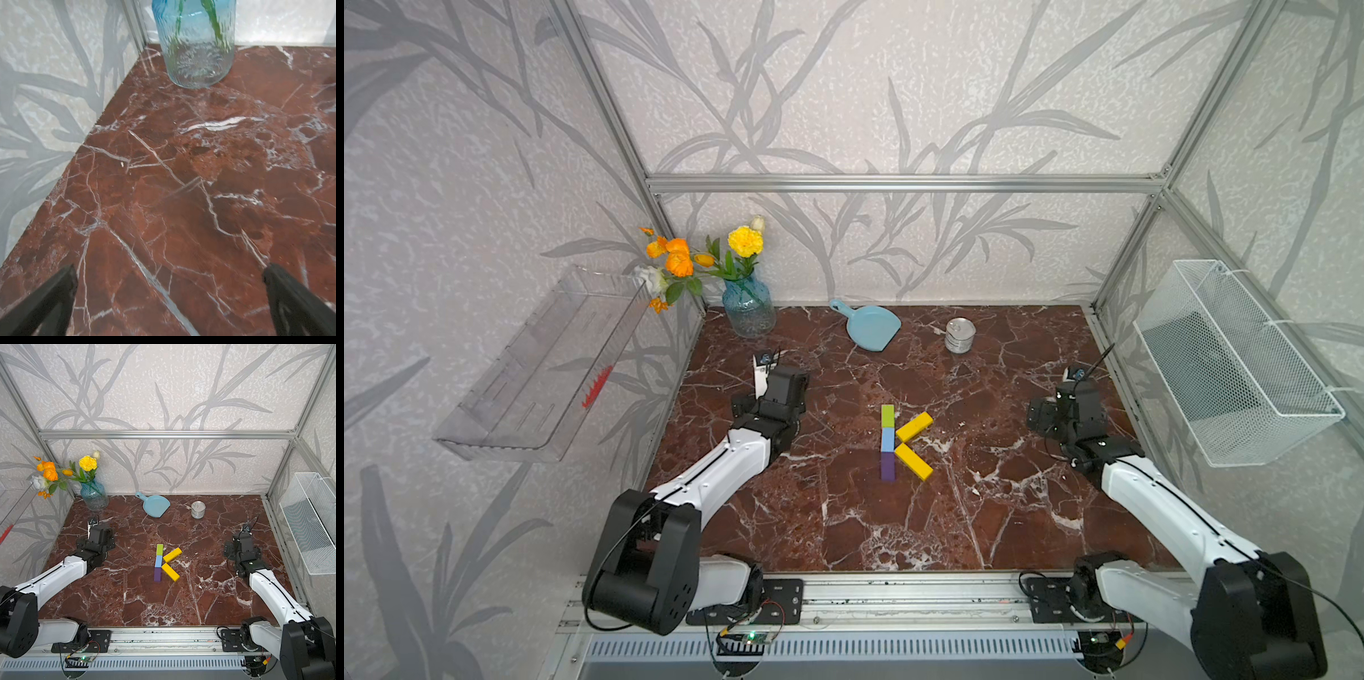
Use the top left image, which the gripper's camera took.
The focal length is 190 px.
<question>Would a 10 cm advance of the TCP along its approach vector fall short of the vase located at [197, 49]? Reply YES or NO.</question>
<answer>YES</answer>
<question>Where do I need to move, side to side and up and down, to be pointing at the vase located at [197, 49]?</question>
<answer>In the plane at right angles to the fingers, the tool must move to align with the vase located at [197, 49] by 4.2 cm to the right and 10.8 cm up.</answer>
